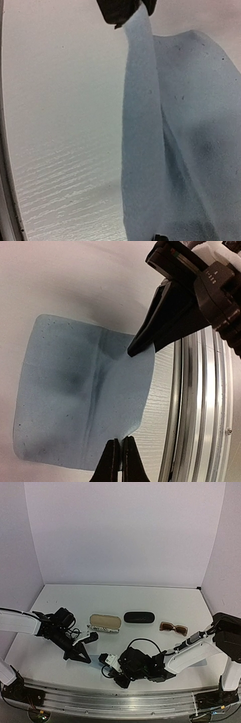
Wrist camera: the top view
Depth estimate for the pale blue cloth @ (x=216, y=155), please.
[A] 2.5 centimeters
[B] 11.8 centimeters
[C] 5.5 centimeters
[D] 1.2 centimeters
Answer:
B
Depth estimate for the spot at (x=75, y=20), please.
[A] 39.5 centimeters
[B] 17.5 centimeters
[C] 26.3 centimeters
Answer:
B
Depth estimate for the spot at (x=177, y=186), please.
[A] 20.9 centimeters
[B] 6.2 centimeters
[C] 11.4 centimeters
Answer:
C
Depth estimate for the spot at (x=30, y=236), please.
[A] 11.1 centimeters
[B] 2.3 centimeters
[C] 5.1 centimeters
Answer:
A
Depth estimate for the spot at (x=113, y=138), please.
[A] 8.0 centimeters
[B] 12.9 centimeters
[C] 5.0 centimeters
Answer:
B
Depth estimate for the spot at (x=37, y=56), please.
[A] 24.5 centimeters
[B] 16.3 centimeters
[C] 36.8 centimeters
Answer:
B
